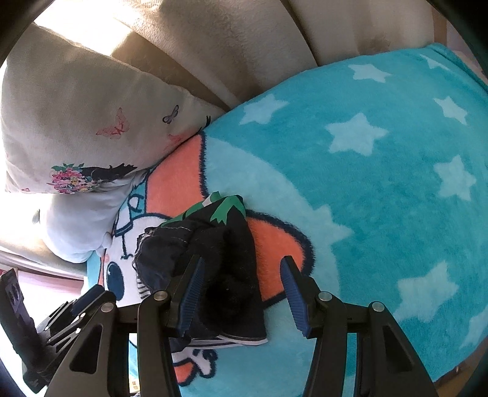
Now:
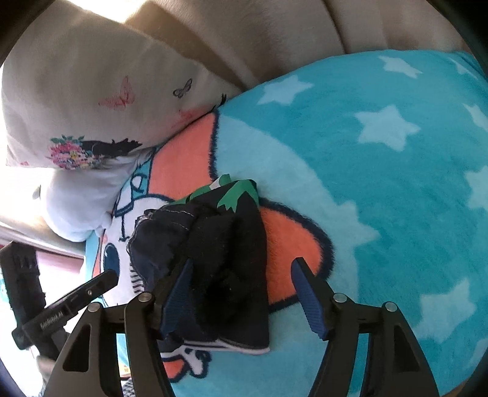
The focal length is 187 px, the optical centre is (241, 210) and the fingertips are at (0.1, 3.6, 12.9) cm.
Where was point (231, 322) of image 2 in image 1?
[232, 319]
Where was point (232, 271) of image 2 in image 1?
[228, 274]
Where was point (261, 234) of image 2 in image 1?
[250, 241]
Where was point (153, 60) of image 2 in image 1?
[143, 91]
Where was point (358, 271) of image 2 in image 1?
[337, 265]
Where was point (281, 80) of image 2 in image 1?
[259, 99]
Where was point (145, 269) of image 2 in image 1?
[151, 280]
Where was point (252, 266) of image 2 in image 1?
[245, 269]
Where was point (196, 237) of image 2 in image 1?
[195, 248]
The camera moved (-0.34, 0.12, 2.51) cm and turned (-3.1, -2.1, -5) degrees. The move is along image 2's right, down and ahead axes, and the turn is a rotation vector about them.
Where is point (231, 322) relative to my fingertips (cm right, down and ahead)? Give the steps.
Match in image 1: (232, 319)
Lens distortion: noticeable, but triangulation still works here
With the camera's turn undone = (232, 319) rotated by (3.1, 2.1, 5) degrees = (230, 305)
Shift in y = 305 - 322 = -17 px
Pixels from centre = 305 - 210 = 95 px
Depth = (focal length * move down - pixels from centre * move ahead) / shift = (187 * 0.12 - 95 * 2.51) / (-17) = (22.44 - 238.45) / (-17) = -216.01 / (-17) = 12.7 cm
Right of the camera: about -0.8 cm
Down from the camera: about 8.7 cm
From the fingertips = (right, down, depth) - fingertips = (-0.8, 8.7, 12.7) - (0.1, 3.6, 12.9) = (-0.9, 5.1, -0.2) cm
Between the fingers? no
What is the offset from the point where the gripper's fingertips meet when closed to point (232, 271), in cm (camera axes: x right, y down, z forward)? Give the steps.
Match in image 1: (228, 274)
Lens distortion: small
With the camera's turn undone = (228, 274) rotated by (3.1, 2.1, 5) degrees = (230, 262)
Shift in y = 262 - 271 = -9 px, too small to triangulate
Estimated depth: about 12.7 cm
Right of the camera: about -0.7 cm
Down from the camera: about 4.3 cm
From the fingertips = (right, down, depth) - fingertips = (-0.7, 4.3, 12.7) - (0.1, 3.6, 12.9) = (-0.8, 0.7, -0.2) cm
Between the fingers? yes
